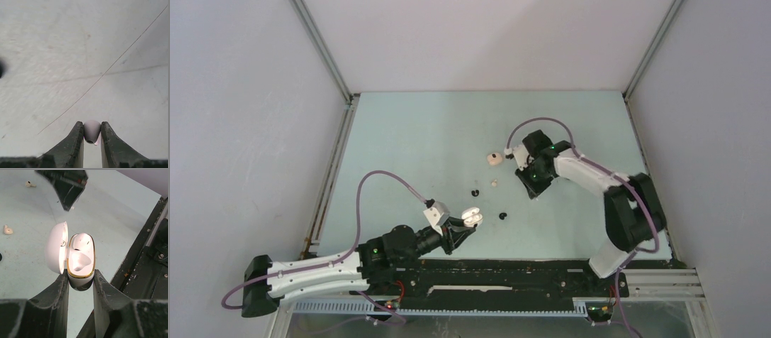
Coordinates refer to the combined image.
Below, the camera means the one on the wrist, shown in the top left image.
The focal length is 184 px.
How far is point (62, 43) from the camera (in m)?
0.16
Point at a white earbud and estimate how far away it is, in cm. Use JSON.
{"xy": [92, 132], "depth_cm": 13.8}
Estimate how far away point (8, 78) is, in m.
0.19
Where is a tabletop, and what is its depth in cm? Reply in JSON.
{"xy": [149, 51], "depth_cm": 16.2}
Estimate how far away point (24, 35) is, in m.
0.16
